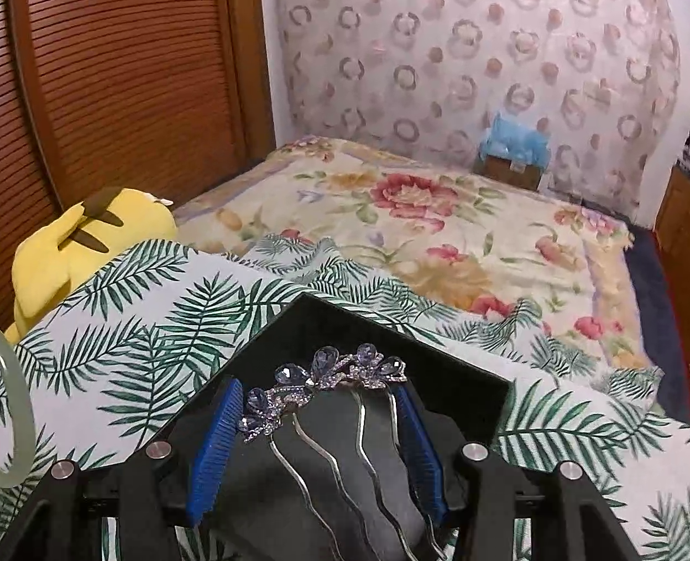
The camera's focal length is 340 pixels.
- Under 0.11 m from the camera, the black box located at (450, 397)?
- No.
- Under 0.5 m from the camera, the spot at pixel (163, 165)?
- No.
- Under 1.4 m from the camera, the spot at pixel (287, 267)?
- Yes.
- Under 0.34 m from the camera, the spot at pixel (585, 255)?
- No.
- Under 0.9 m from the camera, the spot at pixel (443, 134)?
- No.
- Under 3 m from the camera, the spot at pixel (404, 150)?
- Yes.
